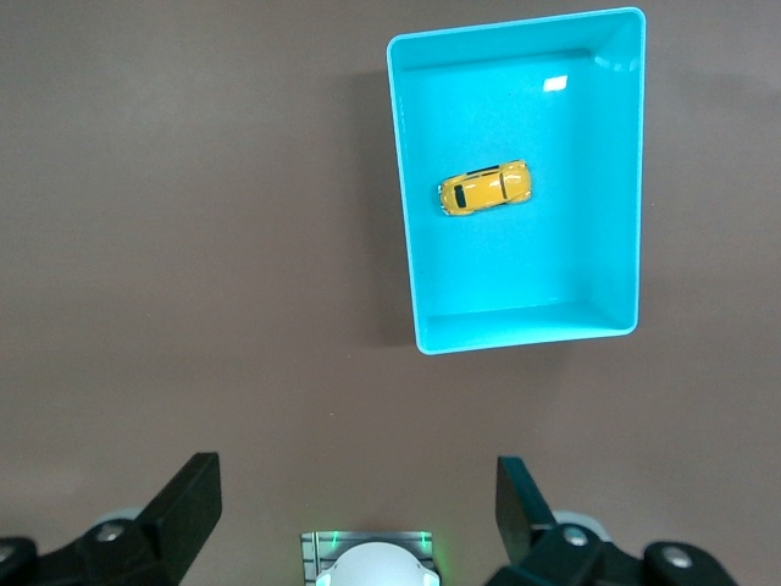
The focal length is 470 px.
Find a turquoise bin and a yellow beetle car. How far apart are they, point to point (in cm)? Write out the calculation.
Turquoise bin: pixel (543, 92), depth ≈ 54.2 cm
Yellow beetle car: pixel (470, 192), depth ≈ 53.7 cm
Offset in the image plane ≈ 14.6 cm
Depth offset = 54.2 - 53.7 = 0.5 cm
Distance = √(offset in the image plane² + depth offset²) = √(14.6² + 0.5²) = 14.6 cm
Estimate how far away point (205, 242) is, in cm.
59.2
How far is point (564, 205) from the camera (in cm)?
57.5
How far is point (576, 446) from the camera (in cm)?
66.3
